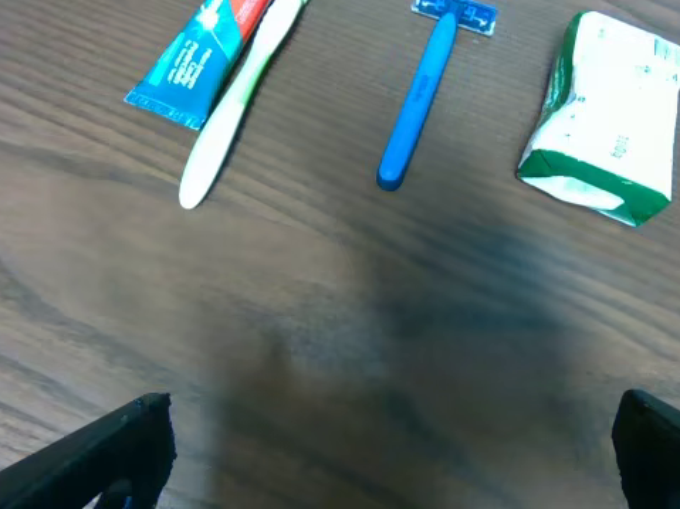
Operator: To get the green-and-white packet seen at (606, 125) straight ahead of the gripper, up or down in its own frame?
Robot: up
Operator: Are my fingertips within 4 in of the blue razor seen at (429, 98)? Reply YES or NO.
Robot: NO.
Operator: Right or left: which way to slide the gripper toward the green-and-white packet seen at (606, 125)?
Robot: right
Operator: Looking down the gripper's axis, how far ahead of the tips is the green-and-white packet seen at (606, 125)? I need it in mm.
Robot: 112
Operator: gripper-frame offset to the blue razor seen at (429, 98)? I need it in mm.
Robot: right by 21, up by 44, forward by 146
